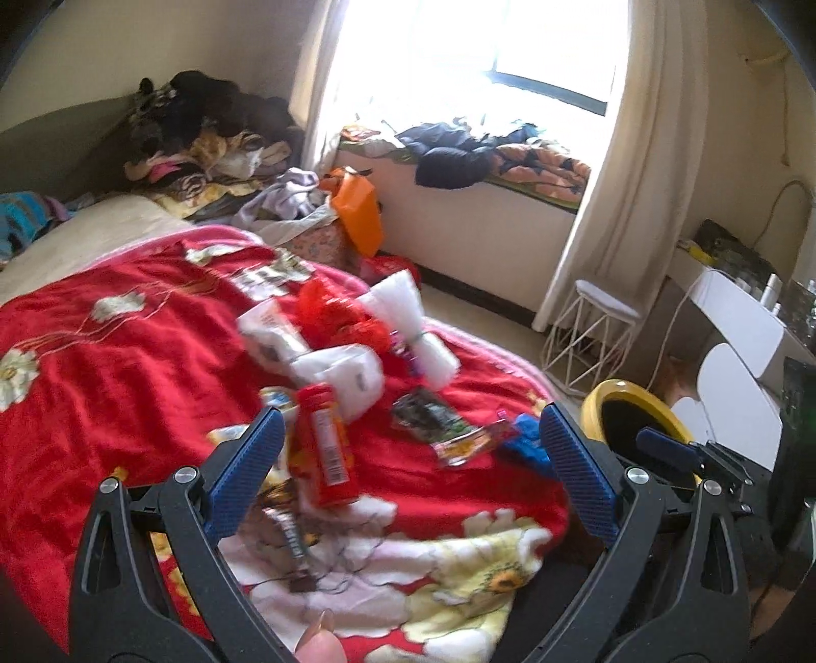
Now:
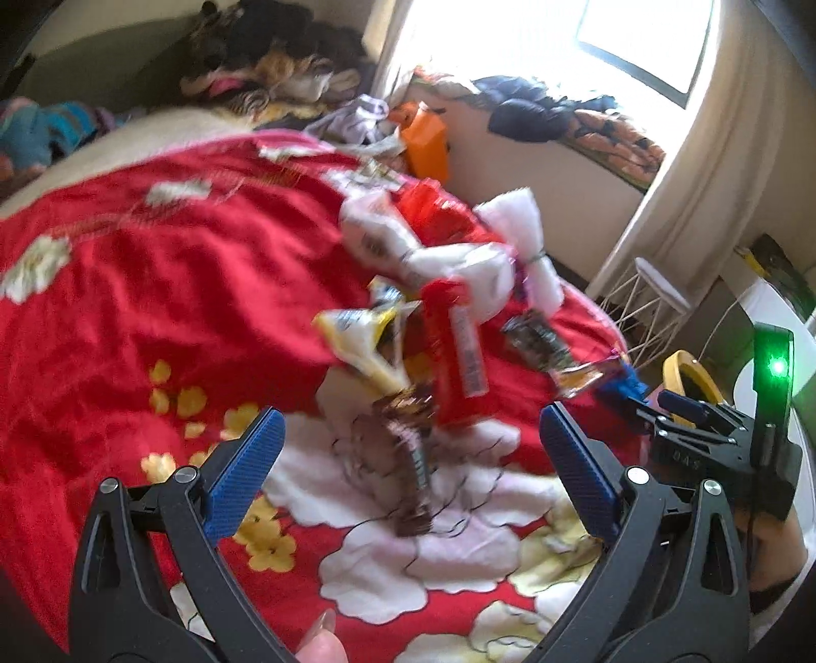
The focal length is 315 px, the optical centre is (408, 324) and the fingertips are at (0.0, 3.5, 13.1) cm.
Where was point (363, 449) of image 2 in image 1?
[261, 528]
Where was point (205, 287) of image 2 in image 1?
[141, 404]
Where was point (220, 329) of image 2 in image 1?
[154, 441]
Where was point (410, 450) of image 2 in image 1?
[284, 529]
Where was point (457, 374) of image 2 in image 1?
[321, 467]
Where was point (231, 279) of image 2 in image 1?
[159, 396]
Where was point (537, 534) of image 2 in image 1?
[425, 590]
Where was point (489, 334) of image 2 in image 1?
[376, 418]
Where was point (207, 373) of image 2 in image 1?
[149, 475]
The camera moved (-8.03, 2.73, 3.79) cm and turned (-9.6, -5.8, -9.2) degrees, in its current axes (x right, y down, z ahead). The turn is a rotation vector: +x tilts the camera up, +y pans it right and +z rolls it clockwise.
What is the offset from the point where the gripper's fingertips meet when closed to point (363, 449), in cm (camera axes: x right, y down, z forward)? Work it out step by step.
Match in image 1: (261, 528)
Lens distortion: too large to triangulate
Estimated depth ~ 16.4 cm
Right of the camera ~ -2.5 cm
Down from the camera ~ 6.9 cm
Offset = (right, down, depth) - fingertips = (-2.5, 6.9, 16.4) - (0.0, 3.5, 13.1) = (-2.5, 3.4, 3.3) cm
If I closed now, would that point be between the fingertips? no
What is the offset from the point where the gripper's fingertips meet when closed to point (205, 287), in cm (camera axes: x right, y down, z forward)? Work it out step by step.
Match in image 1: (141, 404)
Lens distortion: too large to triangulate
Estimated depth ~ 20.2 cm
Right of the camera ~ -15.4 cm
Down from the camera ~ -2.8 cm
Offset = (right, down, depth) - fingertips = (-15.4, -2.8, 20.2) - (0.0, 3.5, 13.1) = (-15.4, -6.3, 7.1) cm
If I closed now, would that point be between the fingertips? no
